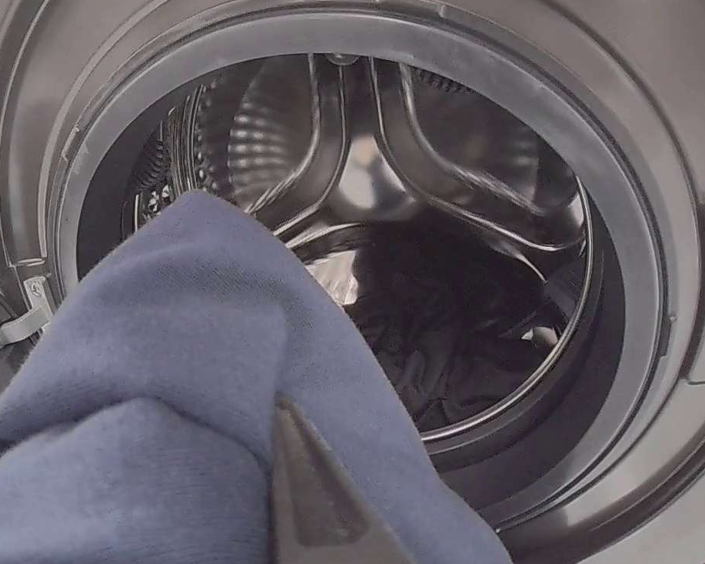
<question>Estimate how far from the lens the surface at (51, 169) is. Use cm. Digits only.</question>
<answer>17</answer>
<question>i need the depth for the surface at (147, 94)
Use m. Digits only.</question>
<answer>0.14</answer>
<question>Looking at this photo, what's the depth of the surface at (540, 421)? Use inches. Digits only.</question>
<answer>10</answer>
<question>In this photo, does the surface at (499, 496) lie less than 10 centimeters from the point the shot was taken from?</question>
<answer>no</answer>
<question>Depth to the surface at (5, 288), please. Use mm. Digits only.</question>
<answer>217</answer>
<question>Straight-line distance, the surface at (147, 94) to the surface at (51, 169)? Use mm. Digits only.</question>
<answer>88</answer>
